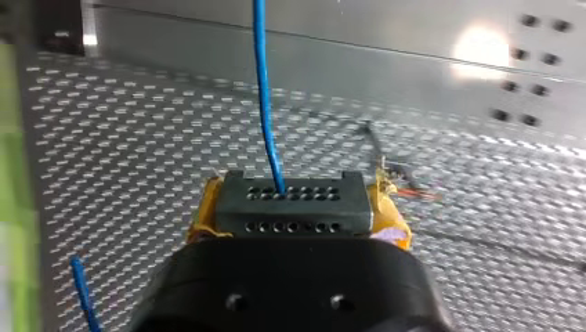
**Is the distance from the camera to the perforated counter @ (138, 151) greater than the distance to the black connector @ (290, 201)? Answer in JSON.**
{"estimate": true}

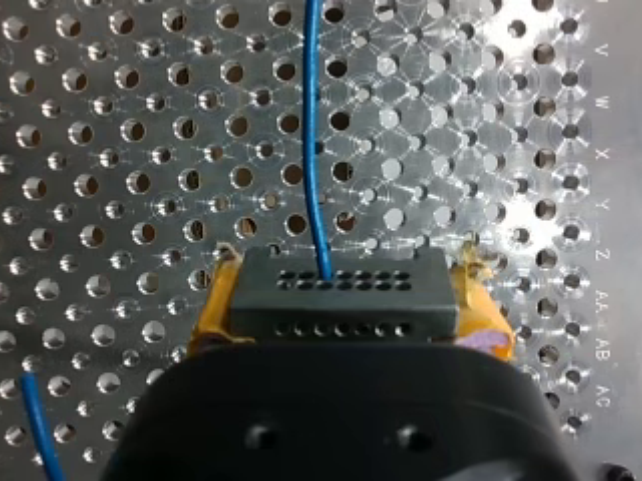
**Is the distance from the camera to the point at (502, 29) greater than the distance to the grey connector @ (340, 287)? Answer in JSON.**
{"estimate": true}

